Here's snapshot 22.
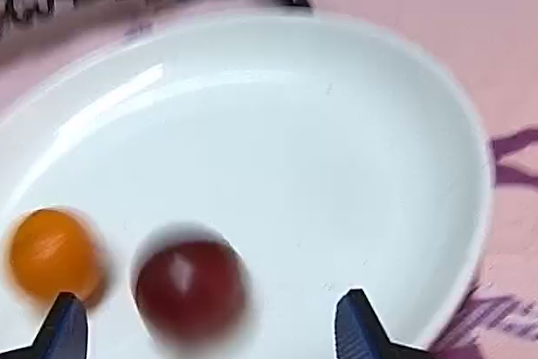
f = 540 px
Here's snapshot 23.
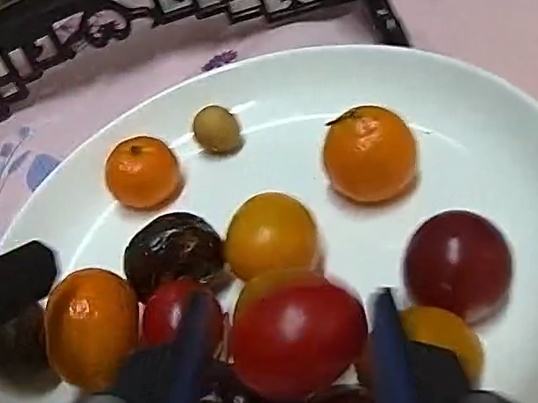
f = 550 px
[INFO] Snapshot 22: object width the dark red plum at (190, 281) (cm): 3.9
